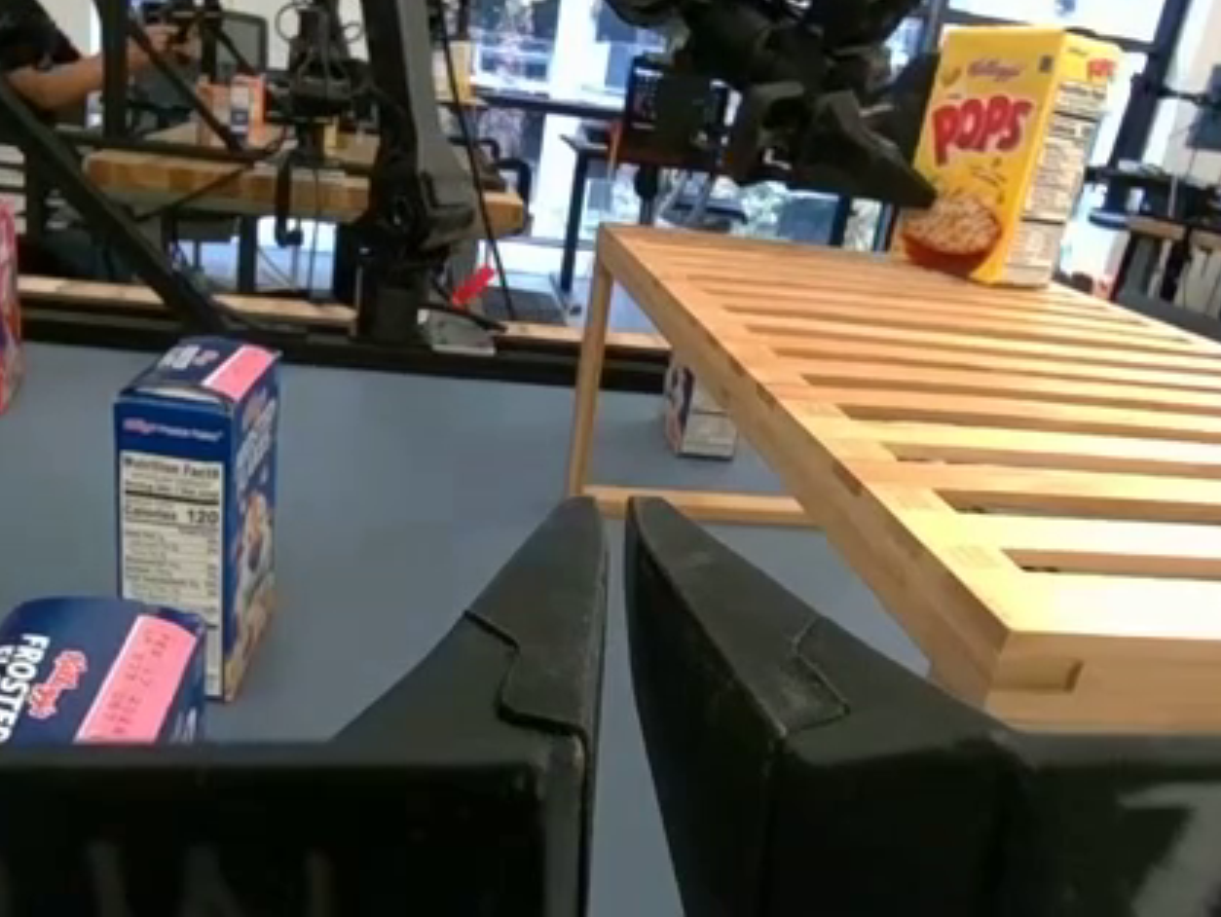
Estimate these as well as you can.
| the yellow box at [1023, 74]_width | 3.3 in |
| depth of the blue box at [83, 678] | 7.0 in |
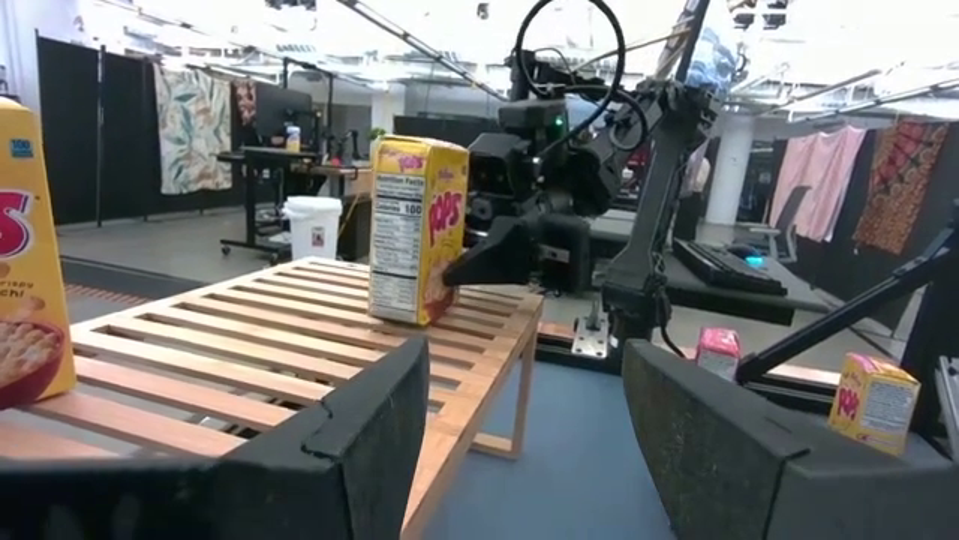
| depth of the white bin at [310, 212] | 147.1 in |
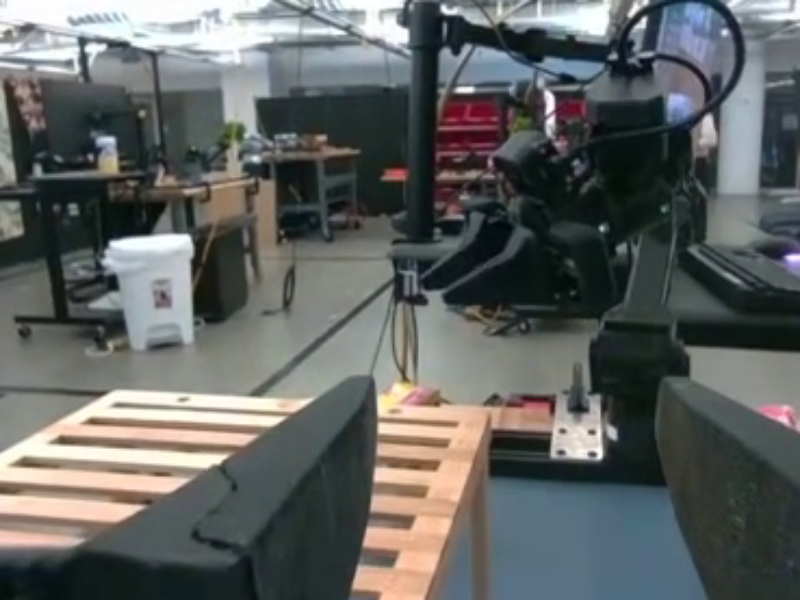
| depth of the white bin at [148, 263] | 145.2 in |
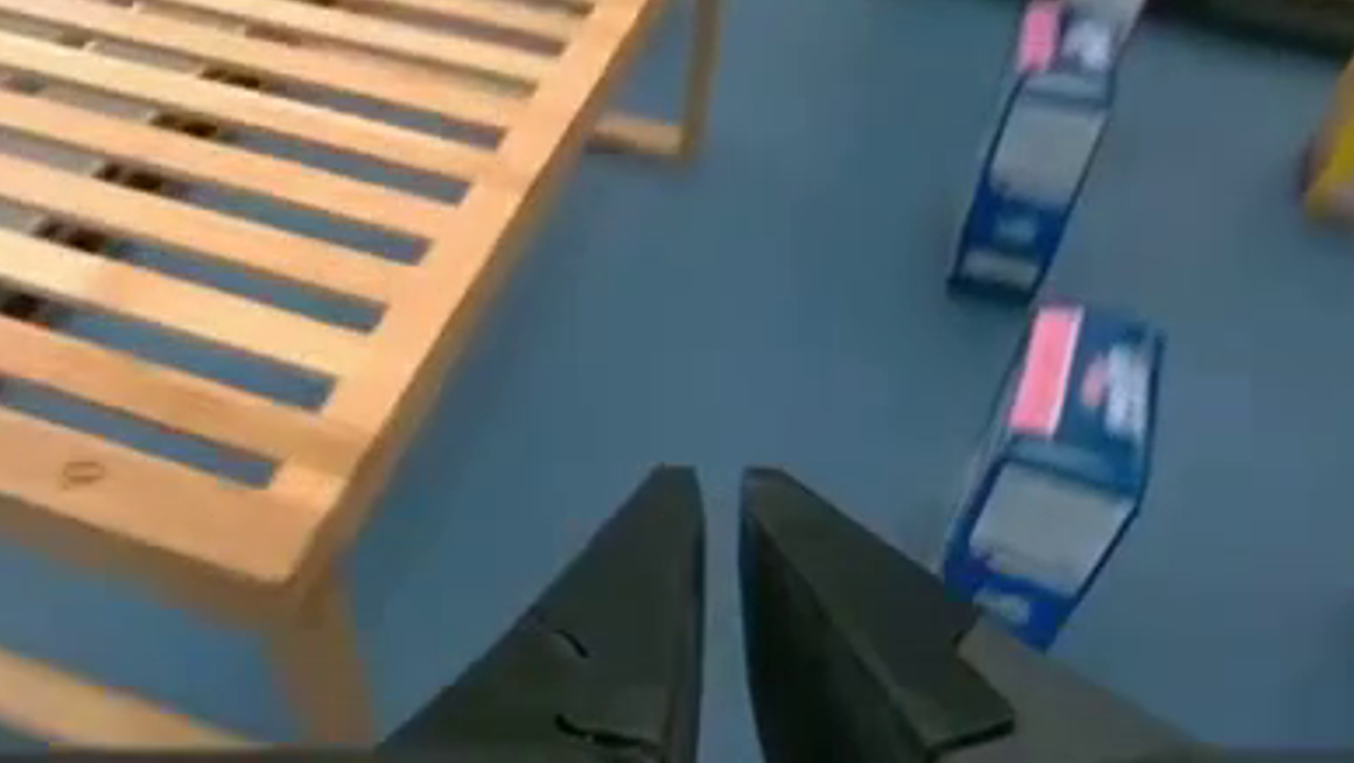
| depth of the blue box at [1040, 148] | 19.0 in |
